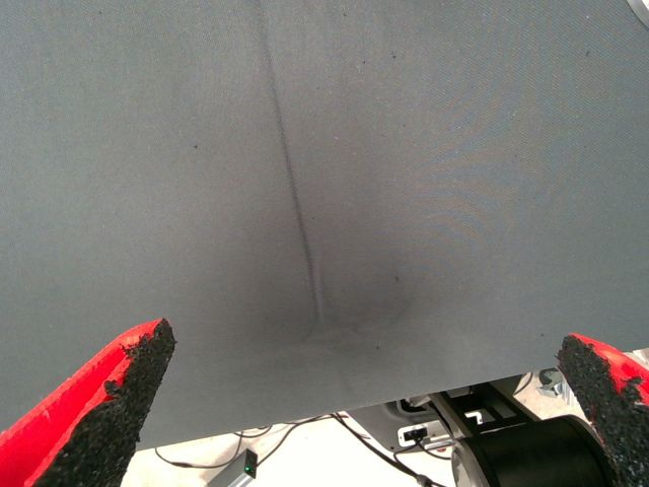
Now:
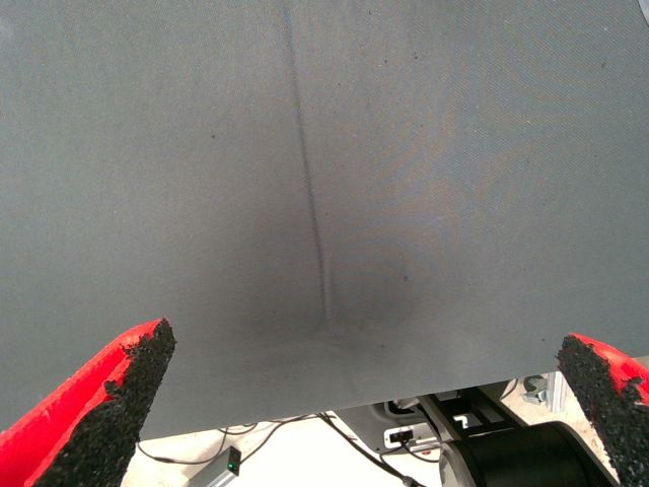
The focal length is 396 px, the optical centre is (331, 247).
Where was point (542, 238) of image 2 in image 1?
[534, 233]
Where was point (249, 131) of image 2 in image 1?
[231, 139]
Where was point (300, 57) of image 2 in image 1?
[277, 63]
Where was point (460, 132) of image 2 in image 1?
[444, 129]
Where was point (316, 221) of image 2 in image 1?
[303, 226]
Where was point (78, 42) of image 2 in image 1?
[57, 60]
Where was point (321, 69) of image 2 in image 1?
[299, 74]
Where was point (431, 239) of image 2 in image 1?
[421, 239]
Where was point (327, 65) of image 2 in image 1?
[304, 69]
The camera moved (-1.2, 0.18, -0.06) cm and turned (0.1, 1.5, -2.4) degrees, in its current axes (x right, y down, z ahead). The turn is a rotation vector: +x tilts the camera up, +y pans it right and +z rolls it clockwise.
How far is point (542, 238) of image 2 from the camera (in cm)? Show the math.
In image 1: (534, 233)
Lens distortion: small
Corrected for the turn = (534, 233) rotated by (-0.1, -1.5, 2.4) degrees = (521, 242)
Shift in x = 521 - 542 = -21 px
Pixels from centre = 521 - 331 = 190 px
Depth = (focal length * move right - pixels from centre * move ahead) / shift = (396 * (-1.2) - 190 * (-0.06)) / (-21) = (-475.2 - (-11.4)) / (-21) = -463.8 / (-21) = 22.1 cm
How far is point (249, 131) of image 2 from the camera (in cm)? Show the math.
In image 1: (231, 139)
Lens distortion: small
Corrected for the turn = (231, 139) rotated by (-0.1, -1.5, 2.4) degrees = (225, 135)
Shift in x = 225 - 249 = -24 px
Pixels from centre = 225 - 331 = -106 px
Depth = (focal length * move right - pixels from centre * move ahead) / shift = (396 * (-1.2) - (-106) * (-0.06)) / (-24) = (-475.2 - 6.36) / (-24) = -481.56 / (-24) = 20.1 cm
